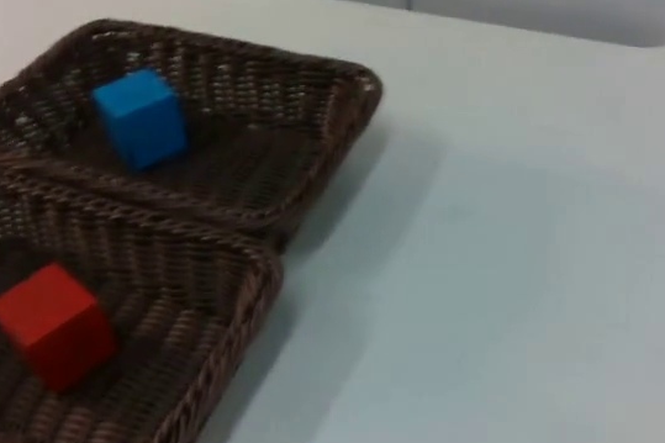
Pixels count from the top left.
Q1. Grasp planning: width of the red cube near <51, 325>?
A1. 5.1 centimetres.

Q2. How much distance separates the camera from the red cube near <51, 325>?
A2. 44.1 centimetres.

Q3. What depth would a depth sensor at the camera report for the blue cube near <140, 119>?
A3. 57.3 centimetres.

